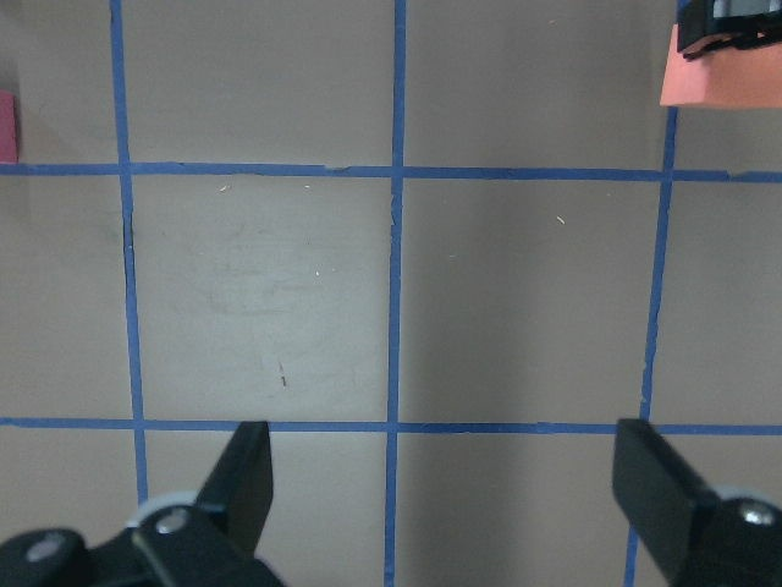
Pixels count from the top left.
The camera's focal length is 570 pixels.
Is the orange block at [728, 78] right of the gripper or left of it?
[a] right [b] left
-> [a] right
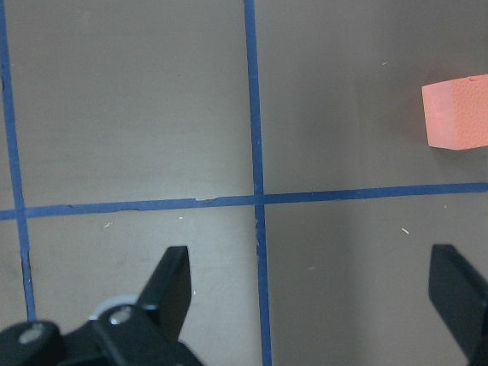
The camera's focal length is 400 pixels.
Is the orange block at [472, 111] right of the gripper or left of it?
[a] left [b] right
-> [b] right
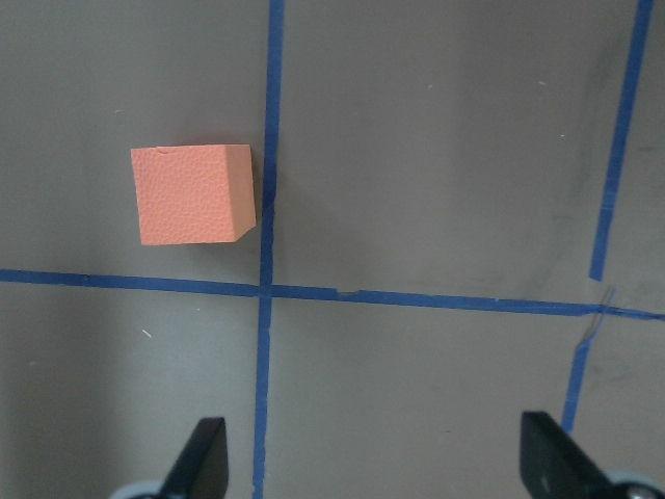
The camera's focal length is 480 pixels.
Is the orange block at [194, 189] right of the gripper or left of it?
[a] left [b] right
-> [a] left
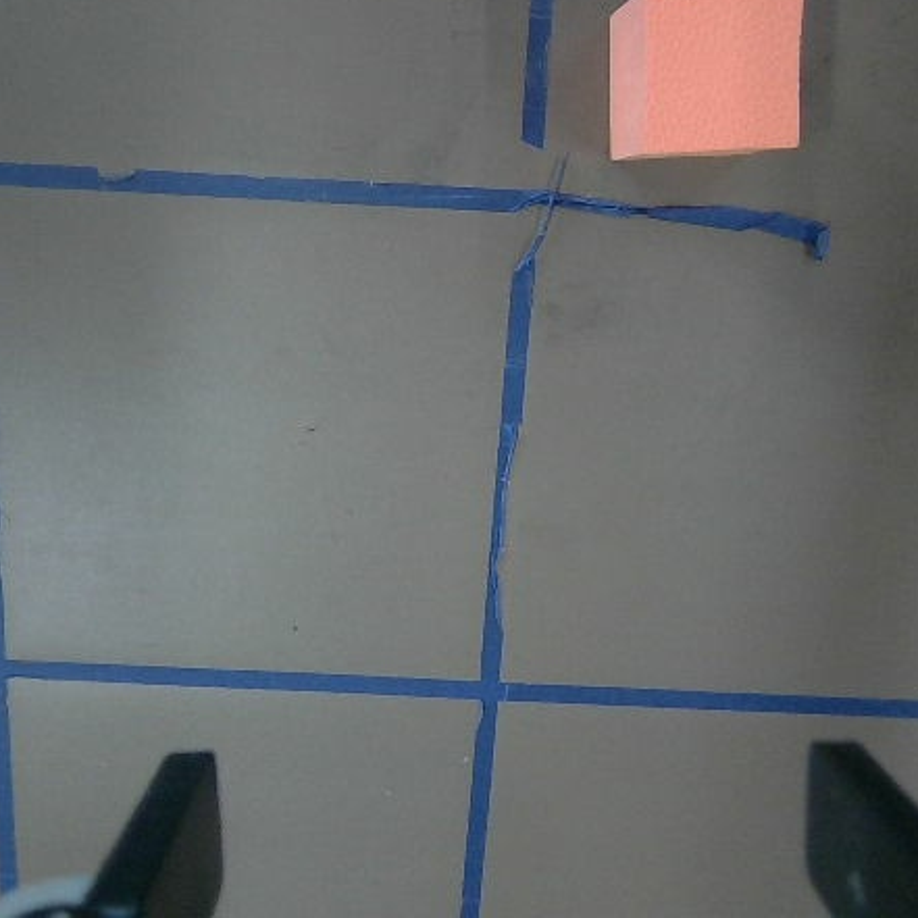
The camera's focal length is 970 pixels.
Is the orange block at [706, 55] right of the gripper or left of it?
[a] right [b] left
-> [a] right
